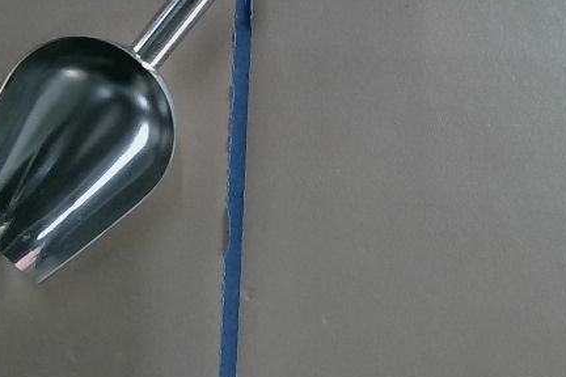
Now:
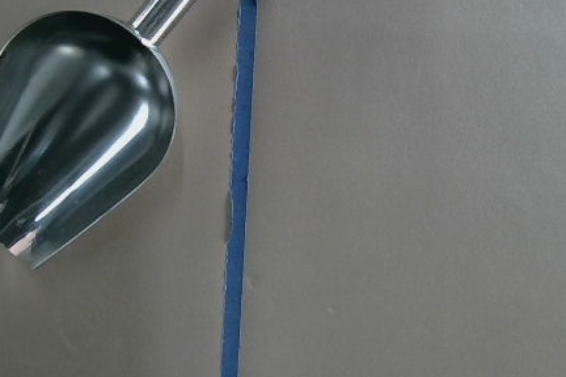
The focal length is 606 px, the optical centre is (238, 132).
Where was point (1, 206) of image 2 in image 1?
[7, 223]
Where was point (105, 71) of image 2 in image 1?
[107, 93]
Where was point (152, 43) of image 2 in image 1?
[152, 66]
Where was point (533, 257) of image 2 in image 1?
[519, 268]
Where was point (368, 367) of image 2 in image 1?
[362, 376]
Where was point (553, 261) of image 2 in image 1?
[538, 272]
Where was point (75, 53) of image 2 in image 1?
[79, 76]
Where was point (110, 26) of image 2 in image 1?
[113, 51]
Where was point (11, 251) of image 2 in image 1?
[16, 267]
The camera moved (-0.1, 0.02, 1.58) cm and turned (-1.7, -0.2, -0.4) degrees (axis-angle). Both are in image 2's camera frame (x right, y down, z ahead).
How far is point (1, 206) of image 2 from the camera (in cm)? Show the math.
Same point in image 1: (7, 223)
Lens distortion: small
Corrected for the turn = (7, 223) rotated by (1.7, 0.2, 0.4) degrees = (10, 203)
Disparity in x = 10 − 1 = 9 px, too small to triangulate
Estimated depth ≈ 32.6 cm
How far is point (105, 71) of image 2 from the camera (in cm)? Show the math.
Same point in image 1: (107, 93)
Lens distortion: small
Corrected for the turn = (107, 93) rotated by (1.7, 0.2, 0.4) degrees = (109, 74)
Disparity in x = 109 − 105 = 4 px, too small to triangulate
Estimated depth ≈ 30.9 cm
